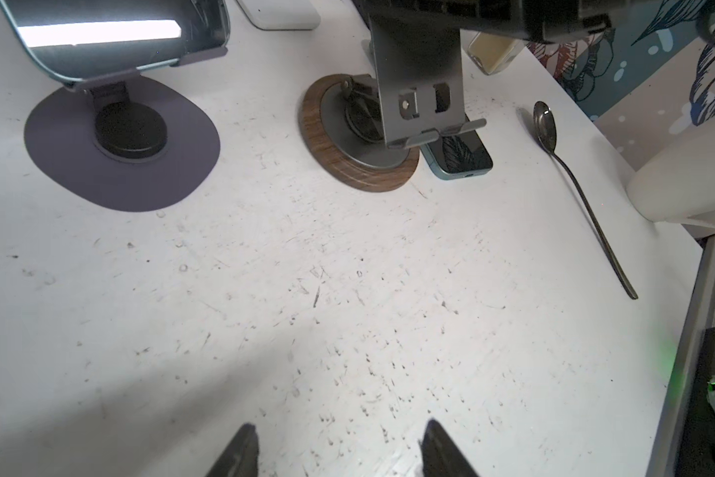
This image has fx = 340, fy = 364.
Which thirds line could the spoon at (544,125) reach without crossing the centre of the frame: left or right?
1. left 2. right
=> 2.
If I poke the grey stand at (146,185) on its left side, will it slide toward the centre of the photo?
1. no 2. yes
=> 2.
